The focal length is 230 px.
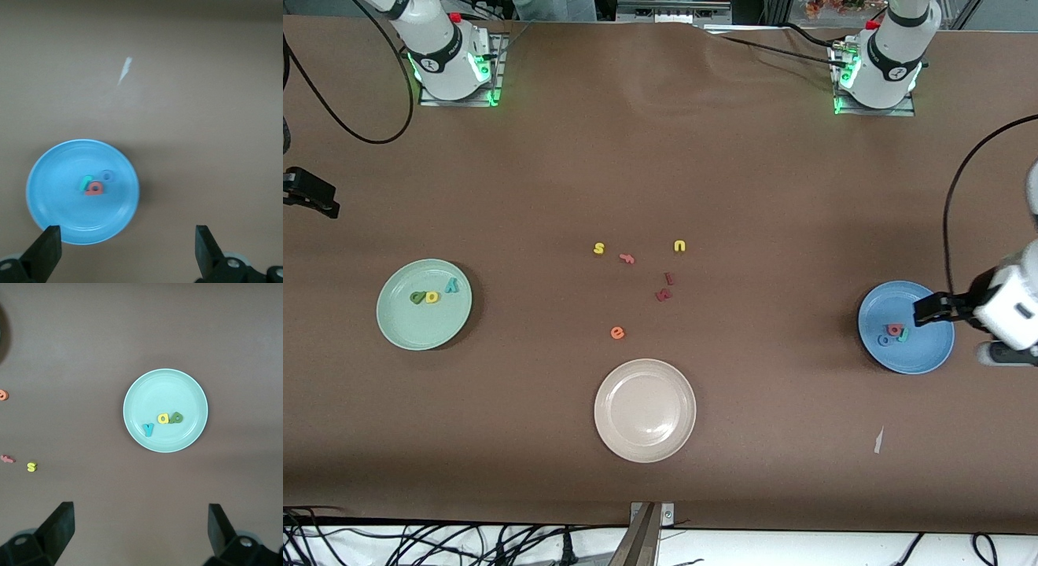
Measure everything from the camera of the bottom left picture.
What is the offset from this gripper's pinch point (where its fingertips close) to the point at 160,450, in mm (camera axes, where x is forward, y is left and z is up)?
(394, -46, -4)

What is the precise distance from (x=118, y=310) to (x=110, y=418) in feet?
0.827

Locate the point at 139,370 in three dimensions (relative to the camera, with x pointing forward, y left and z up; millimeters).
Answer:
(547, 3, 129)

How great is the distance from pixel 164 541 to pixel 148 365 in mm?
478

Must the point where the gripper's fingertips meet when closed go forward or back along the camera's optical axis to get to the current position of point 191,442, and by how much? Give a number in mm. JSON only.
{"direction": "forward", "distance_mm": 381}

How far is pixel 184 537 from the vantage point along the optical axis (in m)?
0.620

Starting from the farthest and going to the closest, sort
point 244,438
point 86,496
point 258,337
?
point 86,496 → point 244,438 → point 258,337

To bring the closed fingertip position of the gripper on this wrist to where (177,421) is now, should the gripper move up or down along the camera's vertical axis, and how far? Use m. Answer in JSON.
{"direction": "up", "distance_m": 0.067}

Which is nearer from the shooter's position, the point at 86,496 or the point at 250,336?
the point at 250,336

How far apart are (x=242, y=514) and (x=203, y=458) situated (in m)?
0.193

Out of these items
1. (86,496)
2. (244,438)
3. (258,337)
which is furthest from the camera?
(86,496)

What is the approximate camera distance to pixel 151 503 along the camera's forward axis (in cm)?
61.0

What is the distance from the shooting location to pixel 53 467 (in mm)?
618

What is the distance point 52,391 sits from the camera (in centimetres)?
57.8

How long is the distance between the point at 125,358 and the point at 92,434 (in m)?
0.206

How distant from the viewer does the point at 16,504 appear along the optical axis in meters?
0.650

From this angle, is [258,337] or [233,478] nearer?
[258,337]

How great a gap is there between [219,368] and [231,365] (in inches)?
1.21

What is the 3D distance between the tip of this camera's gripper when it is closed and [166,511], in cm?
48.3

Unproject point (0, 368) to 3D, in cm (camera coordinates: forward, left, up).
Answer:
(57.8, 34.3, 13.7)

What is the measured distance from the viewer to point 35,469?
2.016 ft

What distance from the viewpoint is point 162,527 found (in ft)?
2.037

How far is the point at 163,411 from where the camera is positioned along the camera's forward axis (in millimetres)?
554

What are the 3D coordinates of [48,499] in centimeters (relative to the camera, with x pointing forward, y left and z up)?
(63.8, 25.2, -20.5)

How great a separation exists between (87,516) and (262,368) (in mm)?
592

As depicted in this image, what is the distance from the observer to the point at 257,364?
517 millimetres

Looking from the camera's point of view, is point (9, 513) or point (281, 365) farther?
point (9, 513)
